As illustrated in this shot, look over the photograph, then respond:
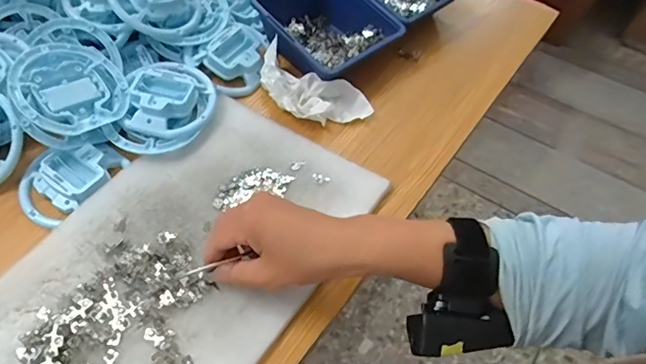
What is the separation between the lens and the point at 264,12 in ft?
1.623

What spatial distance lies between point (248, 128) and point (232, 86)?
0.195 ft

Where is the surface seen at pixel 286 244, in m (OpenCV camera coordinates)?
(-0.026, 0.044, 0.324)

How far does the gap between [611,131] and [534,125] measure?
213 millimetres

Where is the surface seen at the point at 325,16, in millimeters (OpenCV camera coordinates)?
(1, -202, 571)

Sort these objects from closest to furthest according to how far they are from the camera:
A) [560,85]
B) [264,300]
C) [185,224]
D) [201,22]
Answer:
[264,300], [185,224], [201,22], [560,85]

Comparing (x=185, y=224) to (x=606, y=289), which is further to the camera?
(x=185, y=224)

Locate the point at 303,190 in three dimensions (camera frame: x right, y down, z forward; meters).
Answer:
(-0.020, 0.008, 0.439)

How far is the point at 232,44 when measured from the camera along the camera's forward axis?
1.713 ft

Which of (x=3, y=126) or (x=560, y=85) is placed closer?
(x=3, y=126)

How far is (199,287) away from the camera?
14.47 inches

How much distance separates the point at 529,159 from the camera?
1.385 meters

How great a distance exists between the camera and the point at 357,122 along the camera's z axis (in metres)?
0.497

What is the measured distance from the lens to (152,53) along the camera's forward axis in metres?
0.508

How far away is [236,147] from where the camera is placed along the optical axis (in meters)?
0.462

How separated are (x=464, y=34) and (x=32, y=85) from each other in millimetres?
509

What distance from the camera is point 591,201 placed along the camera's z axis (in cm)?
137.0

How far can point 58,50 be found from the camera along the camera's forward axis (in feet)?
1.413

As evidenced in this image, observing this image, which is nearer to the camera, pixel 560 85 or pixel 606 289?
pixel 606 289

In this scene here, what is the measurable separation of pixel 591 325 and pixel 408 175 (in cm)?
19.4

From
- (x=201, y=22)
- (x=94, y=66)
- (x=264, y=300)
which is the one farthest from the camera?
(x=201, y=22)

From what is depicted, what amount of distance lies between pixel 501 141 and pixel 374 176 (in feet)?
3.496

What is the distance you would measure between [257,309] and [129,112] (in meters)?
0.241
